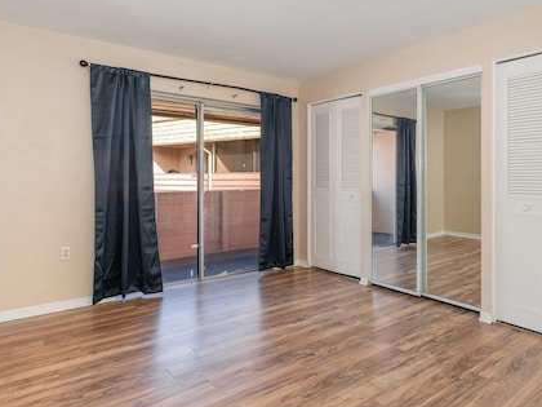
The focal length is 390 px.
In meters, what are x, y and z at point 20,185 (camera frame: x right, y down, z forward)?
(-2.14, -0.17, 3.63)

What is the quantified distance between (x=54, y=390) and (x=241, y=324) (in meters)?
1.30

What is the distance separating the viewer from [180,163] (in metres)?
4.53

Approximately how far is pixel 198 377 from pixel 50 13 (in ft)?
9.76

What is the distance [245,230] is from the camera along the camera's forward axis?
5052mm

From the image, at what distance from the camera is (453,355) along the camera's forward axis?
2554 millimetres

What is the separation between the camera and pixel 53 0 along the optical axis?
117 inches

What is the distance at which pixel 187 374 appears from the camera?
8.32 feet

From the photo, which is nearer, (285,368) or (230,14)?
(285,368)

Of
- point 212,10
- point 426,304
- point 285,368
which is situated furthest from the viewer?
point 426,304

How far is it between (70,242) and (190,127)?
1.70 meters

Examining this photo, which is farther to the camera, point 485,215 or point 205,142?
point 205,142

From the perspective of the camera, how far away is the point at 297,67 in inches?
177

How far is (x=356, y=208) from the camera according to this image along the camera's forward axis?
14.8 ft

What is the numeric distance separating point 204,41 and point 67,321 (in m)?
2.76

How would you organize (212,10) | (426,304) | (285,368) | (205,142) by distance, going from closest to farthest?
(285,368) → (212,10) → (426,304) → (205,142)

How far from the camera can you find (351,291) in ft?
13.5

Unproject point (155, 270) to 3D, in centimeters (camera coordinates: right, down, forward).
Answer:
(-114, 67, 414)

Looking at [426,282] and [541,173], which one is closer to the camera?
[541,173]

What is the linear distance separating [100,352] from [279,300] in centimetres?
160

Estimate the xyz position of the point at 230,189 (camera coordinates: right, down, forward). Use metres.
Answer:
(-0.48, -0.19, 4.89)

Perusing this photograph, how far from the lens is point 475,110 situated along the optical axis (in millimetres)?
3199

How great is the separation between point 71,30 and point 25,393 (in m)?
2.88
